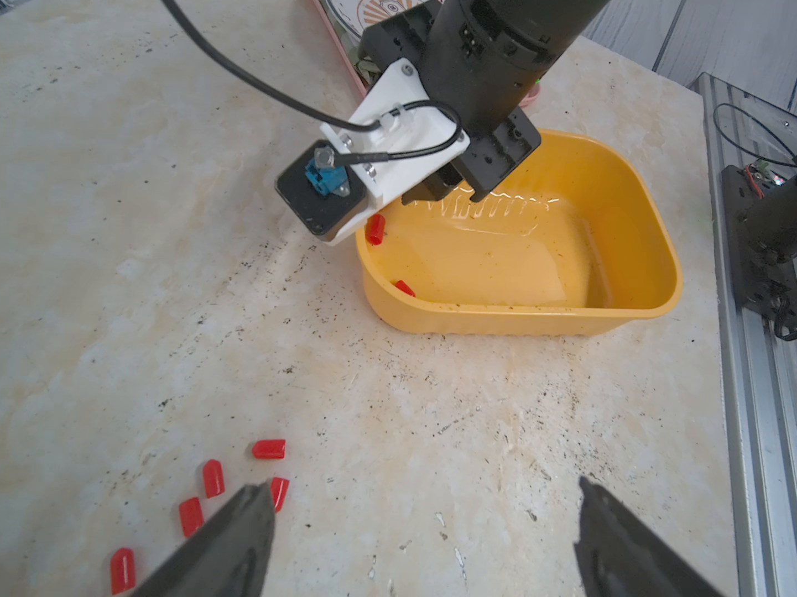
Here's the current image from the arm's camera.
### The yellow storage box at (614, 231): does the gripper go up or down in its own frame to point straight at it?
Down

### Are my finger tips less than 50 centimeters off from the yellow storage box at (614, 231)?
Yes

